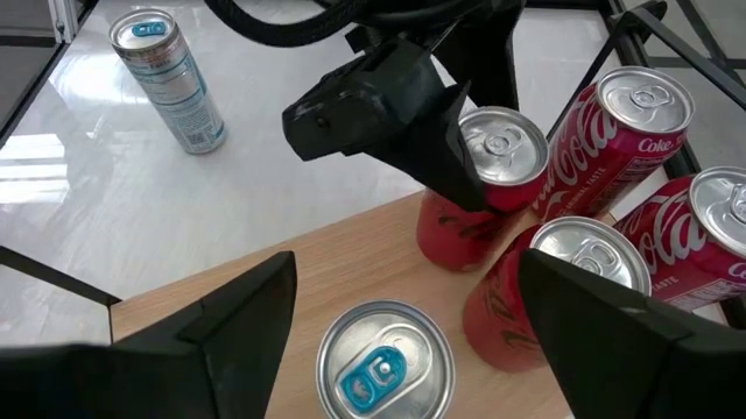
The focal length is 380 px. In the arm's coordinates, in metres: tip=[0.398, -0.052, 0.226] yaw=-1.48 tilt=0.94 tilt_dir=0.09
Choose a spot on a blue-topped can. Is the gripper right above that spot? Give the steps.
Blue-topped can: pixel (385, 368)
Going straight down, the gripper lands at: (397, 320)
Offset right in the image ~ -0.005 m
Offset up in the image ~ -0.017 m
Image right, in the arm's axes = (cos(yaw), sin(yaw)) = (cos(-1.48), sin(-1.48)) = (0.091, -0.996)
Image up, in the arm's axes = (-sin(yaw), cos(yaw)) = (0.996, 0.091)
Move = offset right * image right + offset up * image up = -0.005 * (0.091, -0.996) + (-0.017) * (0.996, 0.091) = (-0.017, 0.003) m
Goal = tip + move = (0.398, -0.052) + (-0.017, 0.003) = (0.381, -0.049) m
Distance to move = sqrt((-0.017)**2 + 0.003**2) = 0.017 m
Lined up (within 0.02 m)? 0.017 < 0.02, so yes
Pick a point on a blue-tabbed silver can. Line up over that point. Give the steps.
Blue-tabbed silver can: pixel (146, 38)
Going straight down, the gripper lands at: (397, 320)
Offset right in the image ~ -0.189 m
Offset up in the image ~ 0.232 m
Image right, in the arm's axes = (cos(yaw), sin(yaw)) = (cos(-1.48), sin(-1.48)) = (0.091, -0.996)
Image up, in the arm's axes = (-sin(yaw), cos(yaw)) = (0.996, 0.091)
Move = offset right * image right + offset up * image up = -0.189 * (0.091, -0.996) + 0.232 * (0.996, 0.091) = (0.214, 0.209) m
Goal = tip + move = (0.398, -0.052) + (0.214, 0.209) = (0.612, 0.157) m
Distance to move = sqrt(0.214**2 + 0.209**2) = 0.299 m
Already lined up (within 0.02 m)? 0.299 >= 0.02, so no
